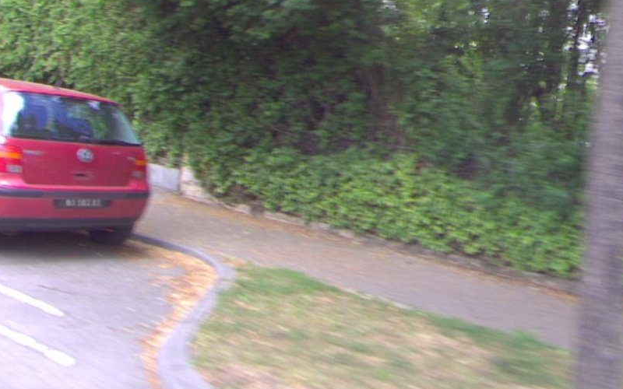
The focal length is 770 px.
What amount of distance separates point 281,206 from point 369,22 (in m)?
2.70

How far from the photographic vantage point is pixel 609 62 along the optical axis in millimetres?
3849

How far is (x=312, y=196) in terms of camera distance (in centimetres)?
974

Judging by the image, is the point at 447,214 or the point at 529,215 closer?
the point at 529,215

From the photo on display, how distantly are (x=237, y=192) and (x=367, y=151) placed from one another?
2253mm

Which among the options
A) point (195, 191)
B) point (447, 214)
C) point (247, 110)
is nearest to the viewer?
point (447, 214)

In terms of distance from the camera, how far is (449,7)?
8439mm

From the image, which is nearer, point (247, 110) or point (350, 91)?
point (350, 91)

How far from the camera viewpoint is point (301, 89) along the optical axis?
9.79m

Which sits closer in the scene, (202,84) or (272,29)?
(272,29)

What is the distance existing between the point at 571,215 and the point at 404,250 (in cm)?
209

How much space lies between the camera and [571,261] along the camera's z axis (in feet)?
24.4

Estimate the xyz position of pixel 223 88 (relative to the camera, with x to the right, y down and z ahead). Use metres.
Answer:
(-1.13, -1.36, 10.60)

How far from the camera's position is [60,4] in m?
12.9

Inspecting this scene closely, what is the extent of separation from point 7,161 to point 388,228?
3970 millimetres

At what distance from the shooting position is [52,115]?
858 cm

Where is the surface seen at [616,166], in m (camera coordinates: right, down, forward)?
(1.59, -0.13, 3.83)

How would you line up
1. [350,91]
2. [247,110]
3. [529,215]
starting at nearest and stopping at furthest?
[529,215], [350,91], [247,110]

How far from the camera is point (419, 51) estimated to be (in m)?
9.18

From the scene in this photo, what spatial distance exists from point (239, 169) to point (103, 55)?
311 cm

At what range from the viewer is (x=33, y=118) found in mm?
8321

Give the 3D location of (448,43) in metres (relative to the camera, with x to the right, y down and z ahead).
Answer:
(1.64, -1.75, 9.08)

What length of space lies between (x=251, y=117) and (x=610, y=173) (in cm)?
712
